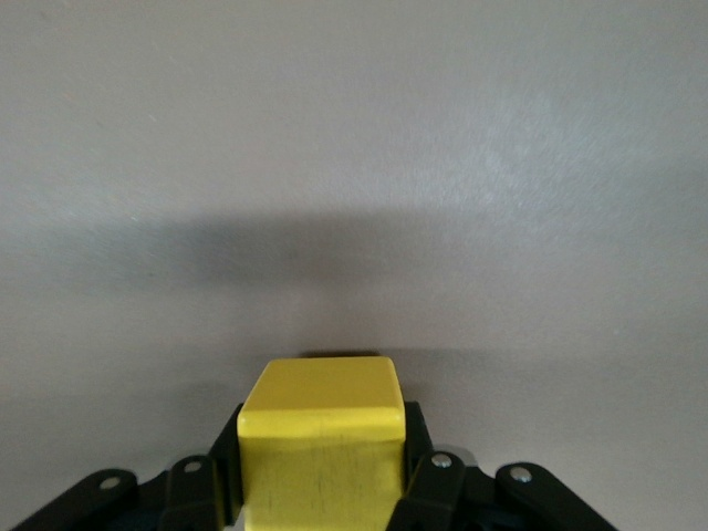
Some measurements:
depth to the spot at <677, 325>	16.8 centimeters
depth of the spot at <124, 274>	17.9 centimeters
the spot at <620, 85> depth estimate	15.9 centimeters
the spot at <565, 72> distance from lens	15.9 centimeters
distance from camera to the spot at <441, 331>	17.4 centimeters
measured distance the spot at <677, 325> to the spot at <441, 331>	9.3 centimeters
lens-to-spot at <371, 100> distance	16.5 centimeters
